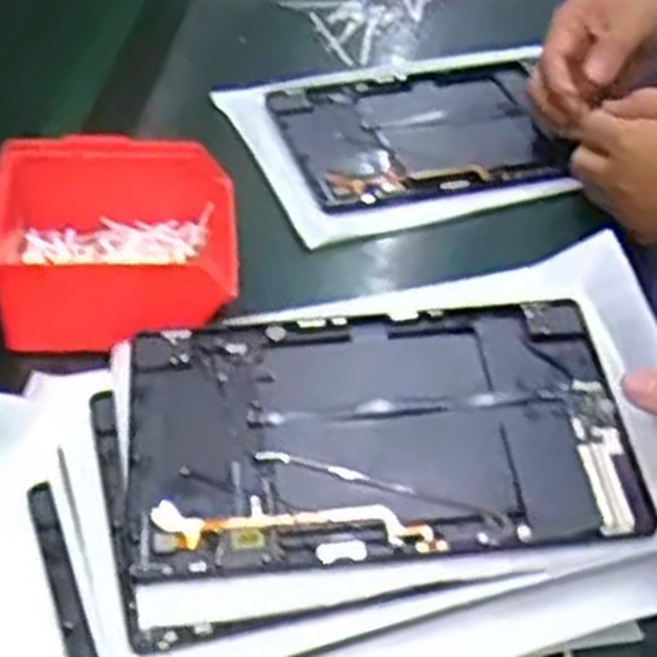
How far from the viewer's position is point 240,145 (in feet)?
2.615

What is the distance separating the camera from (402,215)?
2.462 feet

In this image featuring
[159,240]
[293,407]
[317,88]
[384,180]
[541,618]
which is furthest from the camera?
[317,88]

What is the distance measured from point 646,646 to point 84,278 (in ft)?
1.107

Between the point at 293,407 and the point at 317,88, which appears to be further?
the point at 317,88

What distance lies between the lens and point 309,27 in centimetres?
95.3

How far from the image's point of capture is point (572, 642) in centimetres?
48.5

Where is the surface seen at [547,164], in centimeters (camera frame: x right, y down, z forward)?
(15.2, -11.3, 79.0)

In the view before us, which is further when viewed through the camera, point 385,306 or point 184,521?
point 385,306

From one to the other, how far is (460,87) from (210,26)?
0.217 meters

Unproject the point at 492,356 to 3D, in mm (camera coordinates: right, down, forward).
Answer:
(84, 14, 580)

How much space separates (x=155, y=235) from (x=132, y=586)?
28.1 centimetres

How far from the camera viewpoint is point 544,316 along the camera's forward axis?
1.977 feet

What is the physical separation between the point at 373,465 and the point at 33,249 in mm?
285

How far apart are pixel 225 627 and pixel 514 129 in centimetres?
49.1

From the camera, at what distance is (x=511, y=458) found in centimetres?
53.1

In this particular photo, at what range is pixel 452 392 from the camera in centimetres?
56.1

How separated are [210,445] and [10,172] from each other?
0.809ft

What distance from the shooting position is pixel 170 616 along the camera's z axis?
1.524 feet

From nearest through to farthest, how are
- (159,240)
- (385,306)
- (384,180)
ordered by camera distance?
(385,306) → (159,240) → (384,180)

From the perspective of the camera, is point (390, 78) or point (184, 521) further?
point (390, 78)

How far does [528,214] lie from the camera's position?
752 mm

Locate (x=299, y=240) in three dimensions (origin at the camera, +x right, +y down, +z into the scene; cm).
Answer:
(-1.9, -5.6, 73.1)
